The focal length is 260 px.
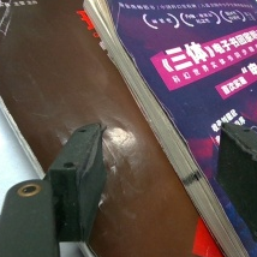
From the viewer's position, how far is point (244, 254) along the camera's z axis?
0.370 ft

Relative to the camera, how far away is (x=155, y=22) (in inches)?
6.74

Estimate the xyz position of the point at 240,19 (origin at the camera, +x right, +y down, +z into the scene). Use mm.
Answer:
(96, -93, 216)

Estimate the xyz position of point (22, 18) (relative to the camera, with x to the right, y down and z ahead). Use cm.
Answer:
(-5.9, -6.2, 14.7)

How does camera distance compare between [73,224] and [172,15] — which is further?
[172,15]

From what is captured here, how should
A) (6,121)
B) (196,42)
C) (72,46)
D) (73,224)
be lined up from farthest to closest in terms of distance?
(196,42), (72,46), (6,121), (73,224)

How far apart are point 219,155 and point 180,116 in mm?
44

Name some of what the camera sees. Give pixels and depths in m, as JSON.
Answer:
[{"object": "brown book", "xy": [67, 88], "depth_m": 0.136}, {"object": "purple cover", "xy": [222, 77], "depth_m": 0.170}]

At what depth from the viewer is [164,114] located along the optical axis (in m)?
0.134

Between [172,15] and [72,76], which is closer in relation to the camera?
[72,76]

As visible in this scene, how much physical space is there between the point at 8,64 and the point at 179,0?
0.134 metres

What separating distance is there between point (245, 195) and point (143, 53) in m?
0.100

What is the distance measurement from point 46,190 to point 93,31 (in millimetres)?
122

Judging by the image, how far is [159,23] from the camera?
17.2 centimetres

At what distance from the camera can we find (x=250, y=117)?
0.531ft

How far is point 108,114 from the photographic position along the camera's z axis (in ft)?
0.451

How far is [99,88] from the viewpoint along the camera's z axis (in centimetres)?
14.3

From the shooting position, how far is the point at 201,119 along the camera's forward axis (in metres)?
0.143
